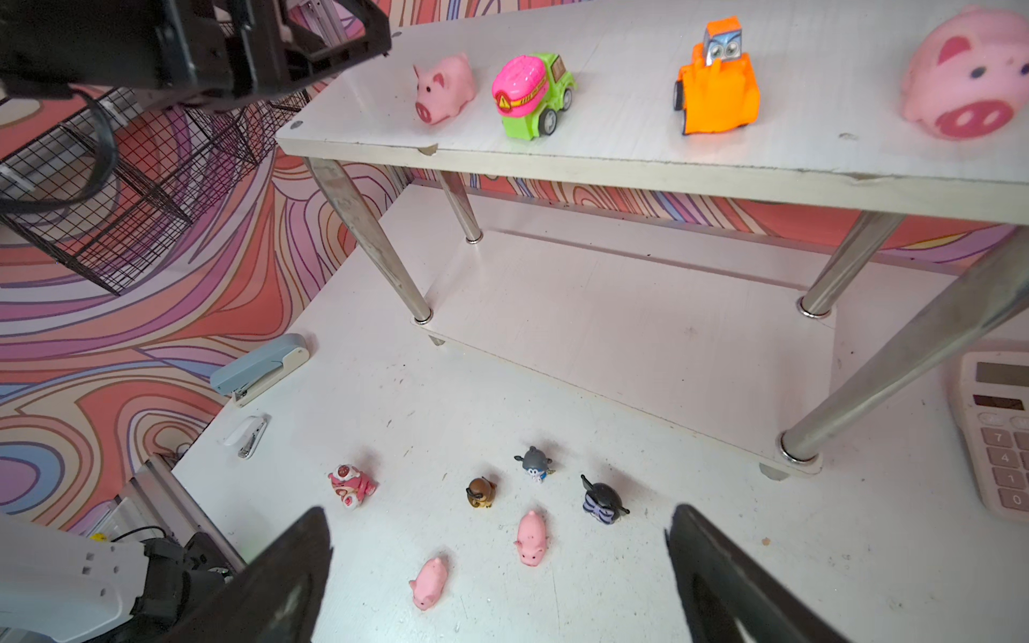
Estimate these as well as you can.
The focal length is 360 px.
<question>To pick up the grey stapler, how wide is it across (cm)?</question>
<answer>6.6 cm.</answer>
